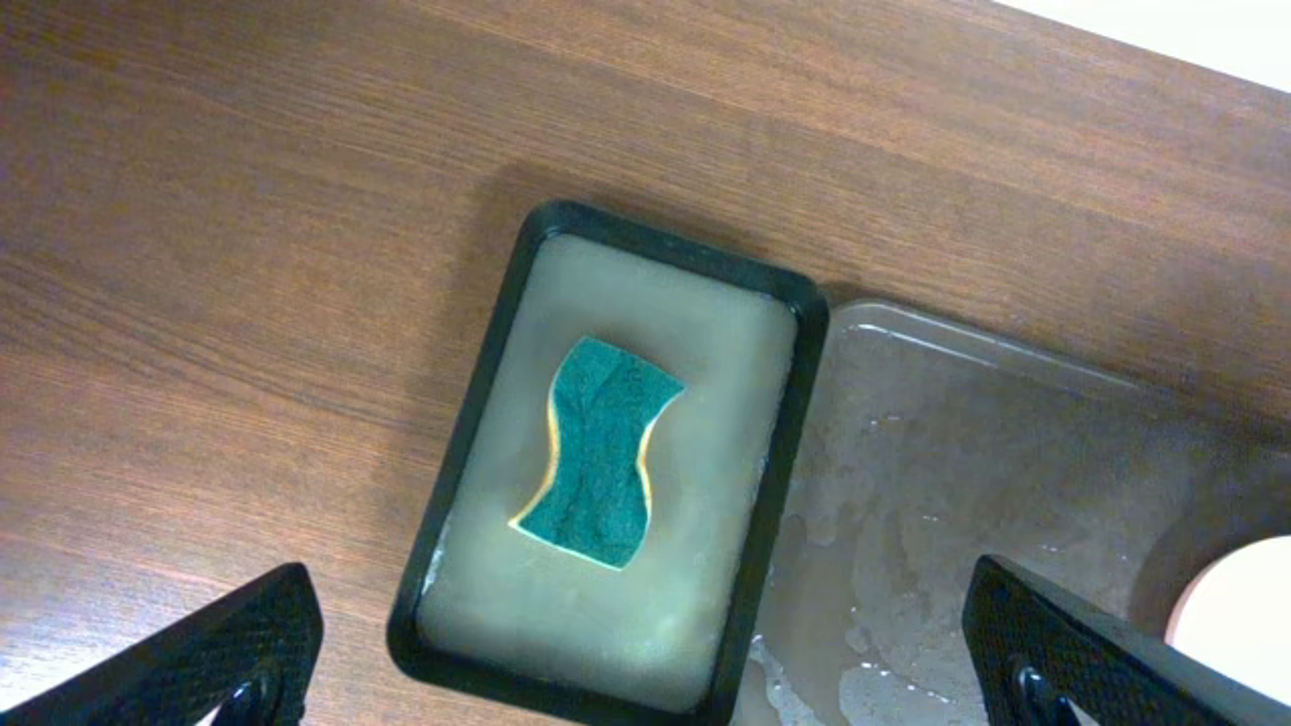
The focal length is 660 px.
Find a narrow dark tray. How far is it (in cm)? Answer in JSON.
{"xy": [561, 218], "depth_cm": 39.6}
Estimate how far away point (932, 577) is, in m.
0.405
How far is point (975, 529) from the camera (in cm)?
41.4
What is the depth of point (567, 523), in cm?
35.5
